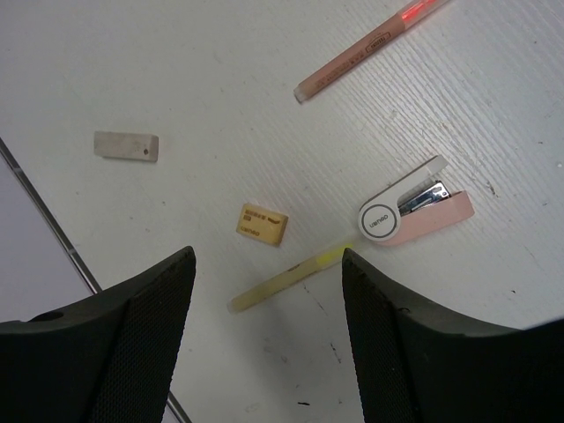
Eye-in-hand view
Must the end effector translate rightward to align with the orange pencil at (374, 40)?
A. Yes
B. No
A.
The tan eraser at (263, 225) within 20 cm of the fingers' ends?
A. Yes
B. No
A.
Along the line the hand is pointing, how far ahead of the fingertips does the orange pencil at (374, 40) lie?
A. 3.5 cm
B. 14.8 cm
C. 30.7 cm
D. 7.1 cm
B.
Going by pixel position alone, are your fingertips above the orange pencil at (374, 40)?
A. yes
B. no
B.
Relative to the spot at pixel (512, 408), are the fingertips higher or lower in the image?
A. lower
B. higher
B.
